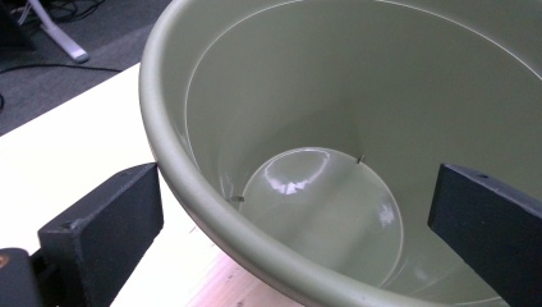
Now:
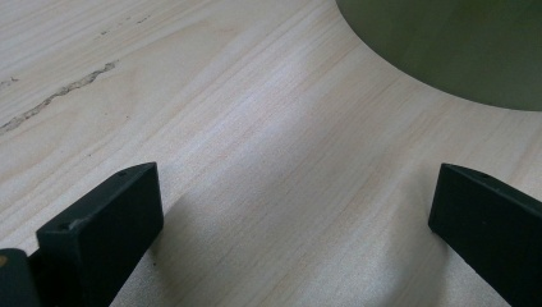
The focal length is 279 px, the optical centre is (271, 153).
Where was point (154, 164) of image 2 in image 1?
on the gripper
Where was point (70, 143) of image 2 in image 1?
out of view
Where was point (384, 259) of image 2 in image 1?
out of view
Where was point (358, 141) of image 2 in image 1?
out of view
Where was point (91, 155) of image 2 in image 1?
out of view
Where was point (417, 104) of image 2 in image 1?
out of view
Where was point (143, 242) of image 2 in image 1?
on the gripper
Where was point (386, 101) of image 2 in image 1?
out of view
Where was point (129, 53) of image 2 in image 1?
[247, 290]
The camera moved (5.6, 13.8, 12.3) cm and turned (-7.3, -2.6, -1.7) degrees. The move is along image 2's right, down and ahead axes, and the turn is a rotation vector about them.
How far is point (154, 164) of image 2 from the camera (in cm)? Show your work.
Same point in image 1: it moves with the camera, so can't triangulate
Depth ≈ 8.2 cm
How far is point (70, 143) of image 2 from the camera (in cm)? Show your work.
Same point in image 1: out of view, so can't triangulate
Depth ≈ 11.3 cm
